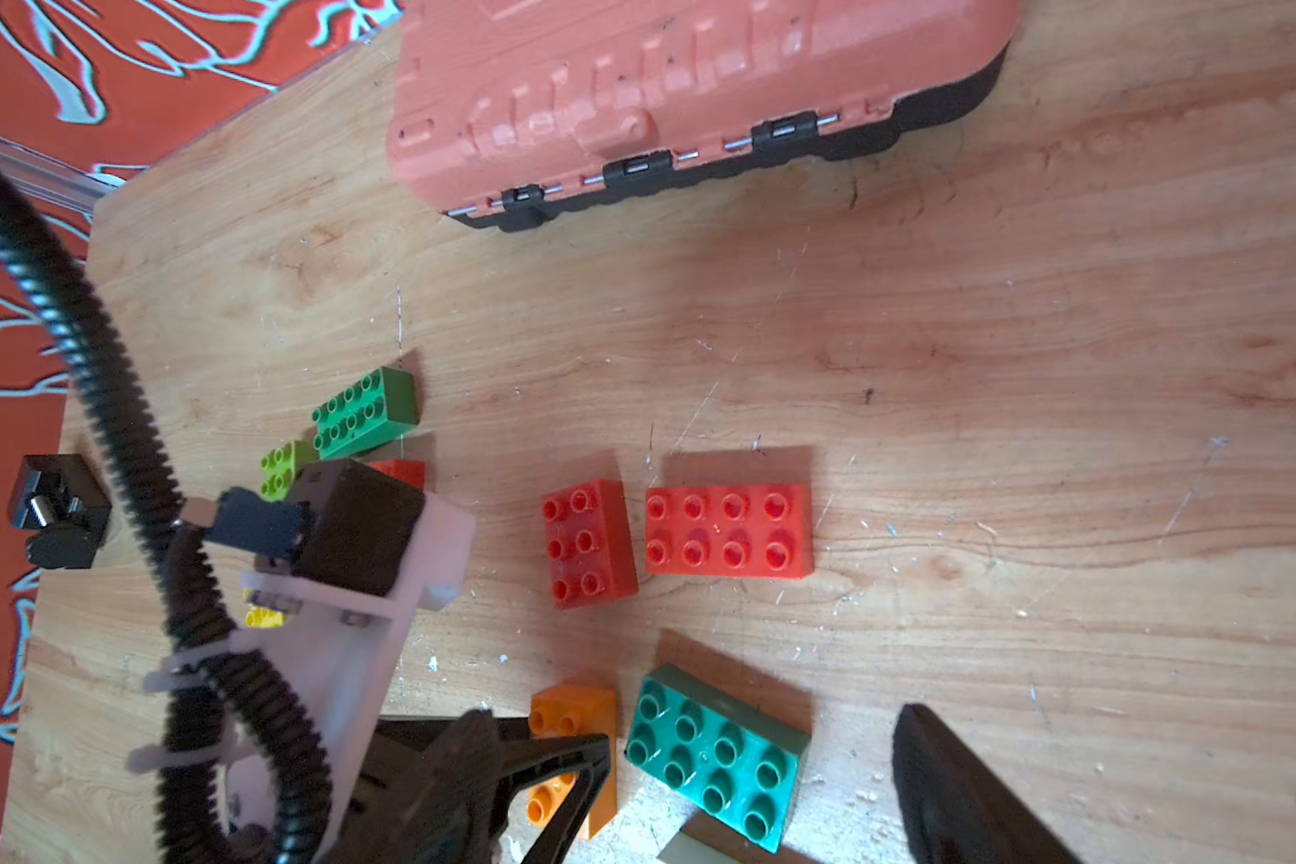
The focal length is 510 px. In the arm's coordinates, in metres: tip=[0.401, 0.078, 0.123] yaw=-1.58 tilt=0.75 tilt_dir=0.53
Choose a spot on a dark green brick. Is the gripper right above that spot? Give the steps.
Dark green brick: at (725, 754)
Going straight down, the gripper lands at: (827, 638)
Error right in the picture ≈ -0.034 m
Error up in the picture ≈ -0.036 m
Picture right, in the arm's axes = (cos(yaw), sin(yaw)) = (cos(-1.58), sin(-1.58)) = (-0.009, -1.000)
Picture up, in the arm's axes = (-sin(yaw), cos(yaw)) = (1.000, -0.009)
Move = error right × picture right + error up × picture up = -0.034 × (-0.009, -1.000) + (-0.036) × (1.000, -0.009) = (-0.036, 0.034) m
Goal = tip + move = (0.401, 0.078) + (-0.036, 0.034) = (0.365, 0.112) m
Length of the move = √((-0.036)² + 0.034²) = 0.050 m
Lined up (within 0.02 m)? 0.050 ≥ 0.02, so no
